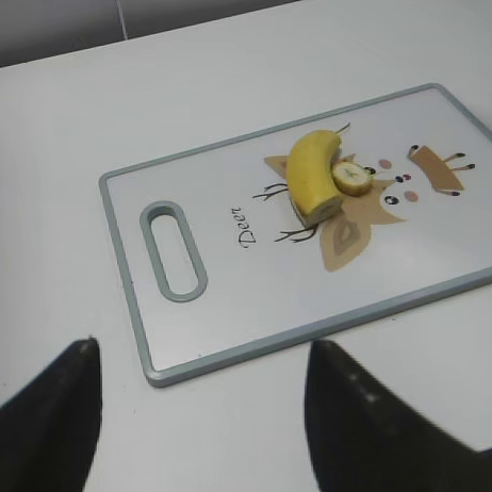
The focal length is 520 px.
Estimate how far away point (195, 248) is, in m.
0.425
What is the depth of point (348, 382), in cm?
9.6
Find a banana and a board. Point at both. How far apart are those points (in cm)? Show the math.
Banana: pixel (315, 196), depth: about 41.1 cm
Board: pixel (439, 229), depth: about 41.5 cm
Difference in the image plane: about 10.1 cm
Depth difference = 41.5 - 41.1 = 0.4 cm
Total distance = sqrt(difference in the image plane^2 + depth difference^2) = sqrt(10.1^2 + 0.4^2) = 10.1 cm
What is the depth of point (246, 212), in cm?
44.4
